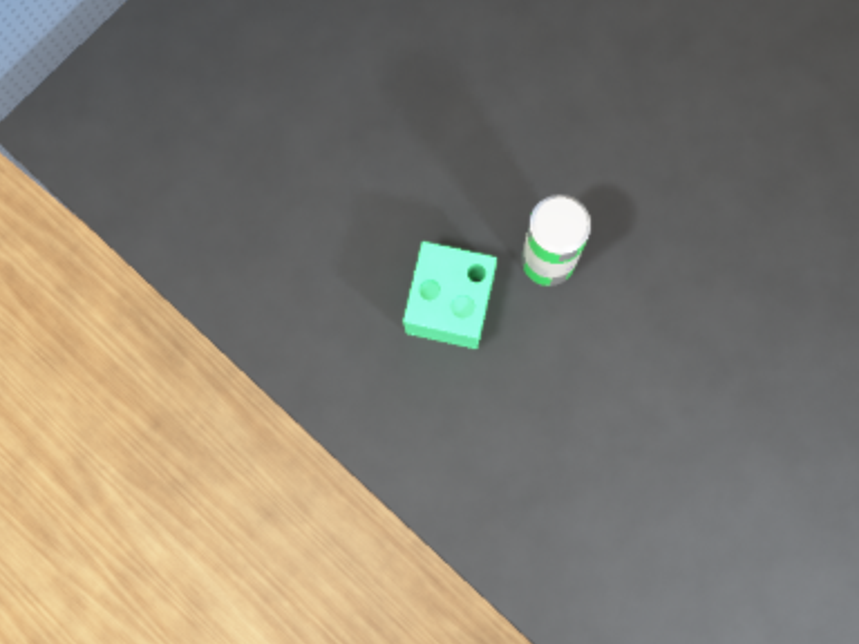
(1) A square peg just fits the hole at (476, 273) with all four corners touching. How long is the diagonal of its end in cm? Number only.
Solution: 1.8
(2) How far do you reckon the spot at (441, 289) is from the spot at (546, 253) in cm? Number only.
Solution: 11.2
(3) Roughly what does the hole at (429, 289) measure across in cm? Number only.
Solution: 2.0
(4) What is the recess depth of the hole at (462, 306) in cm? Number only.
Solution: 0.7
